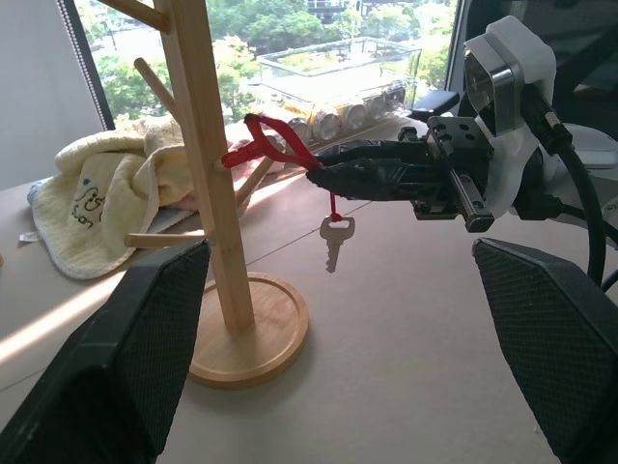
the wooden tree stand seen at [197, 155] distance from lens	9.6 in
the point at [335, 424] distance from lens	11.0 in
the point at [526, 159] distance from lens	8.0 in
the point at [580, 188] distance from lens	6.6 in
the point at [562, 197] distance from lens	9.3 in
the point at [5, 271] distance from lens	17.5 in
